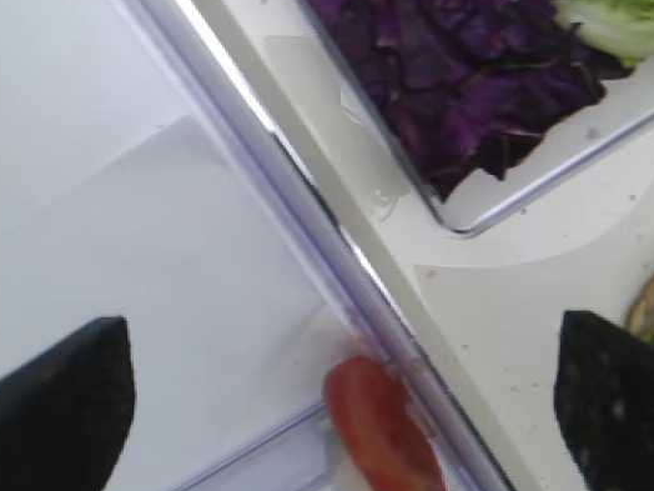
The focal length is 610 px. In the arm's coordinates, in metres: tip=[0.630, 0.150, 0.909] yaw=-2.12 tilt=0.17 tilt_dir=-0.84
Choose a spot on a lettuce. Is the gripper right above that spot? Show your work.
Lettuce: at (638, 1)
Spot straight below the gripper: (326, 221)
Offset right in the picture ~ 0.108 m
Offset up in the picture ~ 0.079 m
Picture right, in the arm's axes = (cos(yaw), sin(yaw)) = (cos(-2.12), sin(-2.12)) = (-0.522, -0.853)
Picture up, in the arm's axes = (-sin(yaw), cos(yaw)) = (0.853, -0.522)
Move = offset right * picture right + offset up * picture up = 0.108 * (-0.522, -0.853) + 0.079 * (0.853, -0.522) = (0.011, -0.133) m
New position = tip + move = (0.630, 0.150) + (0.011, -0.133) = (0.641, 0.017) m
Distance to move = sqrt(0.011**2 + (-0.133)**2) = 0.133 m
Lined up (within 0.02 m)? 0.133 >= 0.02, so no
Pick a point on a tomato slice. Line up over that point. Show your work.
Tomato slice: at (388, 447)
Spot straight below the gripper: (326, 221)
Offset right in the picture ~ 0.019 m
Offset up in the picture ~ -0.065 m
Picture right, in the arm's axes = (cos(yaw), sin(yaw)) = (cos(-2.12), sin(-2.12)) = (-0.522, -0.853)
Picture up, in the arm's axes = (-sin(yaw), cos(yaw)) = (0.853, -0.522)
Move = offset right * picture right + offset up * picture up = 0.019 * (-0.522, -0.853) + (-0.065) * (0.853, -0.522) = (-0.065, 0.018) m
New position = tip + move = (0.630, 0.150) + (-0.065, 0.018) = (0.565, 0.168) m
Distance to move = sqrt((-0.065)**2 + 0.018**2) = 0.067 m
Already lined up (within 0.02 m)? 0.067 >= 0.02, so no
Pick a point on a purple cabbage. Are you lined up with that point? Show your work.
Purple cabbage: at (469, 69)
Spot straight below the gripper: (326, 221)
Offset right in the picture ~ 0.049 m
Offset up in the picture ~ 0.057 m
Picture right, in the arm's axes = (cos(yaw), sin(yaw)) = (cos(-2.12), sin(-2.12)) = (-0.522, -0.853)
Picture up, in the arm's axes = (-sin(yaw), cos(yaw)) = (0.853, -0.522)
Move = offset right * picture right + offset up * picture up = 0.049 * (-0.522, -0.853) + 0.057 * (0.853, -0.522) = (0.023, -0.072) m
New position = tip + move = (0.630, 0.150) + (0.023, -0.072) = (0.653, 0.078) m
Distance to move = sqrt(0.023**2 + (-0.072)**2) = 0.076 m
Lined up (within 0.02 m)? 0.076 >= 0.02, so no
